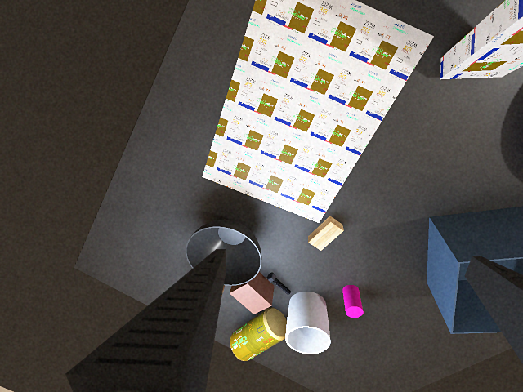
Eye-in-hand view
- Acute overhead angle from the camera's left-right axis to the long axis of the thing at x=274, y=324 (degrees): 51
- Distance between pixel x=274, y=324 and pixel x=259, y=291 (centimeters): 9.5
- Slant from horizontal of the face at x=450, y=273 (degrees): 90
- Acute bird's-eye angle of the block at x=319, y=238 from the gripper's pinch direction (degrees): 55
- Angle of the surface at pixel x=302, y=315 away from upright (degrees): 2
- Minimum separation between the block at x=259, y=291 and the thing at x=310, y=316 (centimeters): 4.2
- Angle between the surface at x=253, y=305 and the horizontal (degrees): 0
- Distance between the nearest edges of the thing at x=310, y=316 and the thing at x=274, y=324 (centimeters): 1.6
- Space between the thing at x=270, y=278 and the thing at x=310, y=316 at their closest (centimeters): 1.5
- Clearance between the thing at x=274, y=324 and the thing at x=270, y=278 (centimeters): 5.4
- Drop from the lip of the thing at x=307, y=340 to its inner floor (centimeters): 7.5
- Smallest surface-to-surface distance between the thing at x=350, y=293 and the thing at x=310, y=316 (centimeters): 3.9
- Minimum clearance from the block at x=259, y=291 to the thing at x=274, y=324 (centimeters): 2.6
